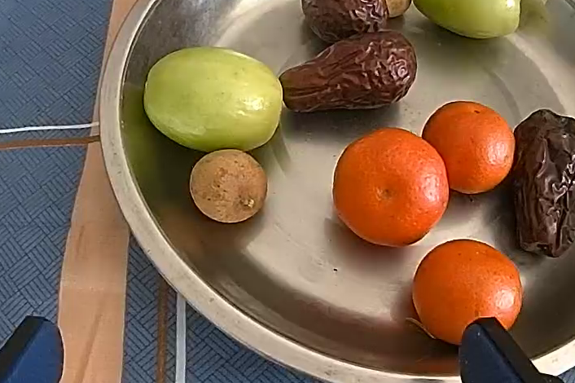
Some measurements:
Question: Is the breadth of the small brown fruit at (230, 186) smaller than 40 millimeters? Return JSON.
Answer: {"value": true}

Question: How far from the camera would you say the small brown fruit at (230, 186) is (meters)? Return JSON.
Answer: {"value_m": 0.162}

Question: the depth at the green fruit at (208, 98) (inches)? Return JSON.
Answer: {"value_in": 6.6}

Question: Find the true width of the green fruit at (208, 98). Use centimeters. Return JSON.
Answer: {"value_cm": 4.9}

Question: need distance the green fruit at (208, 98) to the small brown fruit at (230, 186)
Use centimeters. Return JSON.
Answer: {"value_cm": 3.1}

